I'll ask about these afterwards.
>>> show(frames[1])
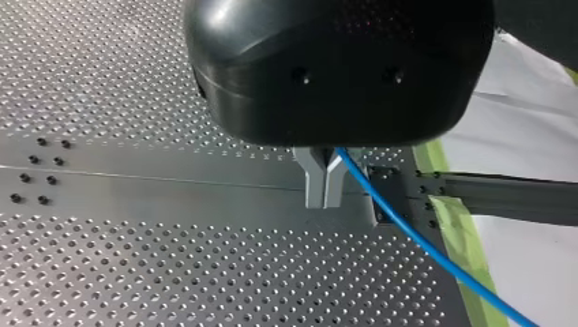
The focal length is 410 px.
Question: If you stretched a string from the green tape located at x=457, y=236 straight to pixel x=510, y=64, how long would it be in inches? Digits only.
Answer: 20

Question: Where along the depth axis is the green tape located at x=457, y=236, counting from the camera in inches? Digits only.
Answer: 22

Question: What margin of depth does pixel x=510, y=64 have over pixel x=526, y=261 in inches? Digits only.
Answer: 12

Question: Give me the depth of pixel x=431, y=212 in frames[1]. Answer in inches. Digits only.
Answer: 23

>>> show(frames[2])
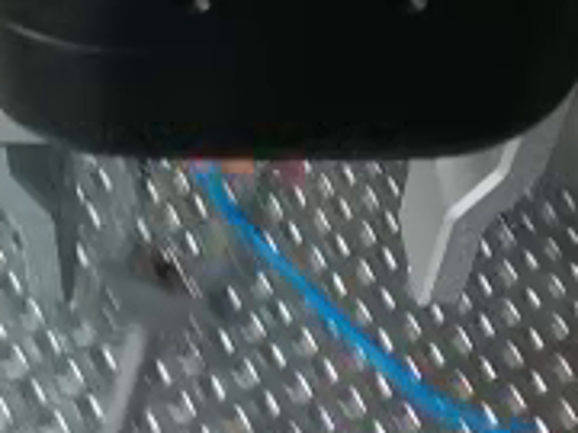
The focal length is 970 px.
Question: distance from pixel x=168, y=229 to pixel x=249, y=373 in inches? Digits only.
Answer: 3

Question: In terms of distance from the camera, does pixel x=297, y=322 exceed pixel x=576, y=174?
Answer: no

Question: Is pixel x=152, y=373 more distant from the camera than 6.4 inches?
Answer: yes

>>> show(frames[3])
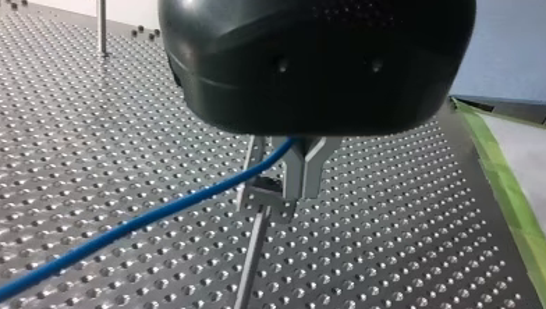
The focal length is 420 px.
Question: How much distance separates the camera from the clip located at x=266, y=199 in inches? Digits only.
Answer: 9

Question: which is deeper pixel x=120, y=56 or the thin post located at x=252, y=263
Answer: pixel x=120, y=56

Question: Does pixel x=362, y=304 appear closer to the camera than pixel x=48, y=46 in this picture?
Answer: yes

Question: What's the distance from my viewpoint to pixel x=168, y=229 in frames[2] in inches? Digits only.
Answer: 15

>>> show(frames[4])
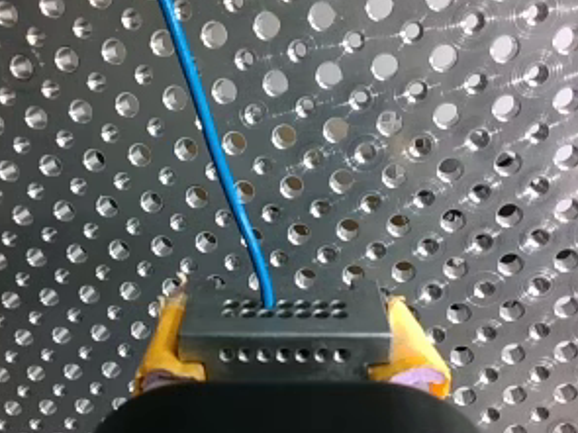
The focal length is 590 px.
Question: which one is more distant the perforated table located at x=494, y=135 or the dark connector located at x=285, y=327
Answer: perforated table

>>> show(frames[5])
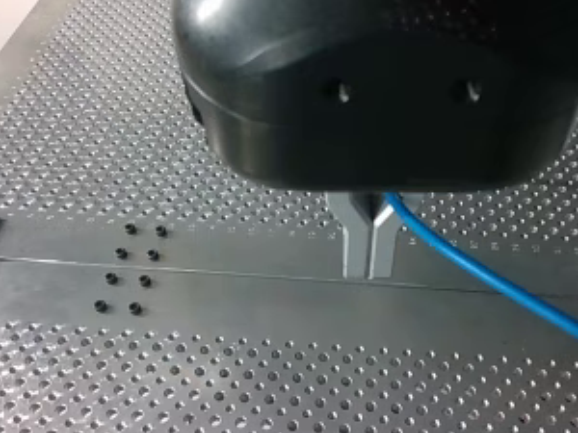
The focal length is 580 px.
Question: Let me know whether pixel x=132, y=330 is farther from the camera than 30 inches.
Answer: no

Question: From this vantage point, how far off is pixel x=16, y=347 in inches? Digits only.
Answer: 20

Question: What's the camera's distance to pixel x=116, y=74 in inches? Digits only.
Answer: 30

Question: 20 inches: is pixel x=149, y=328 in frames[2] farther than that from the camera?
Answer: no

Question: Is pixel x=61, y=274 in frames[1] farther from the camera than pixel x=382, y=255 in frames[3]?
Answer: yes

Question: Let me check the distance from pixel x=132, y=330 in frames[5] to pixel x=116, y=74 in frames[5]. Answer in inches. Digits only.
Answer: 15

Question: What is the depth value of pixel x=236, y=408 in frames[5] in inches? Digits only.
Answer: 18

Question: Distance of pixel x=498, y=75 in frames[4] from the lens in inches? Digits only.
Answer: 8

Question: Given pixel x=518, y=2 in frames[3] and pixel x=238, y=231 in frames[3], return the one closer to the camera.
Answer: pixel x=238, y=231 in frames[3]

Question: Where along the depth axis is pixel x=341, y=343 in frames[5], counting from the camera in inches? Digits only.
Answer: 19

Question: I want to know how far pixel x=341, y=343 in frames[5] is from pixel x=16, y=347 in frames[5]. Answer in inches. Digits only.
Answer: 11

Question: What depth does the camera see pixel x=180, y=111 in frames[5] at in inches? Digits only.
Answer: 28

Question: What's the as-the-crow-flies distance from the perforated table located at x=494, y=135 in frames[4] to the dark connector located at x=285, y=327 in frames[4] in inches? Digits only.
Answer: 5

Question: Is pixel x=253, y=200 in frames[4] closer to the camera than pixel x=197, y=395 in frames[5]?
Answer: yes

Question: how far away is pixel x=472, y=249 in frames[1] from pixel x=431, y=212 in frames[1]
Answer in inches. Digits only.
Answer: 3

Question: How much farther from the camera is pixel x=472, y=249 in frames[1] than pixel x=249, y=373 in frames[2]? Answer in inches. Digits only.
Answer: 8

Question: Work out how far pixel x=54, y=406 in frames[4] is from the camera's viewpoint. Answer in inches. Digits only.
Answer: 12

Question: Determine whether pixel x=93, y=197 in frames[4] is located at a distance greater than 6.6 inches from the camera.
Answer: yes

